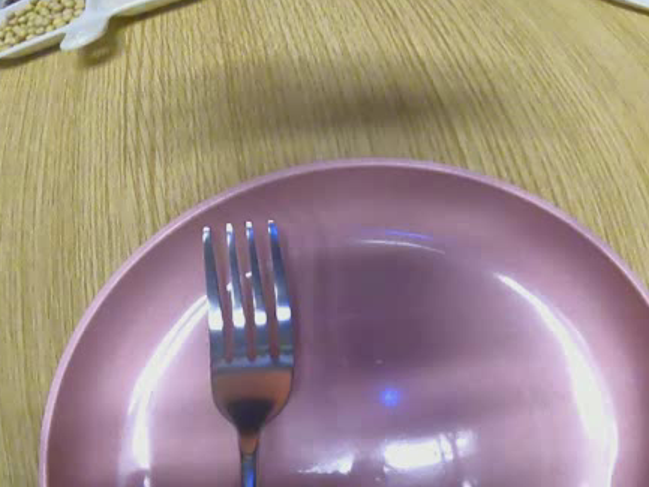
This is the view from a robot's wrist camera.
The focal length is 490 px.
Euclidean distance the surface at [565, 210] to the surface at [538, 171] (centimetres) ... 2
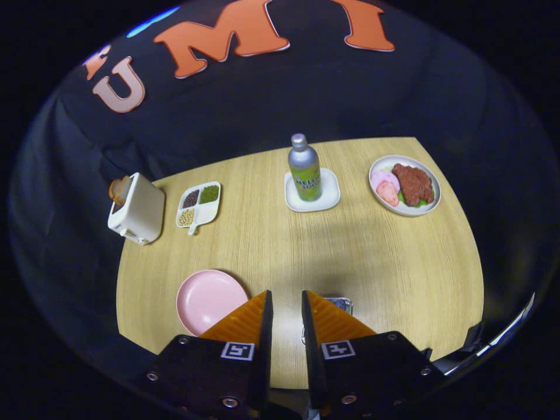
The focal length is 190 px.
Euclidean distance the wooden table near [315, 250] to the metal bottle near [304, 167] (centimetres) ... 20
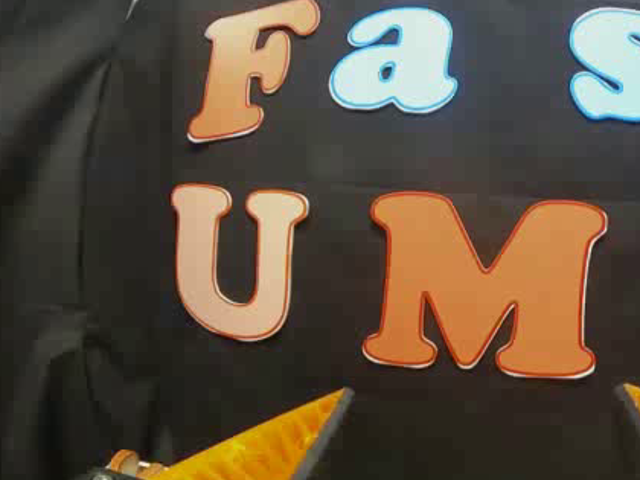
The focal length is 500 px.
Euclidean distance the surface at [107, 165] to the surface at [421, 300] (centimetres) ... 76
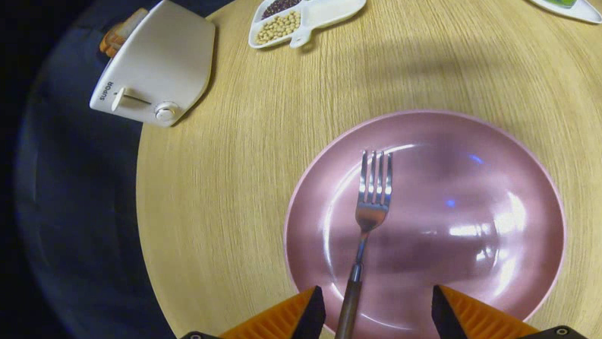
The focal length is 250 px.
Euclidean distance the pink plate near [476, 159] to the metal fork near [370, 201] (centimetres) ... 9
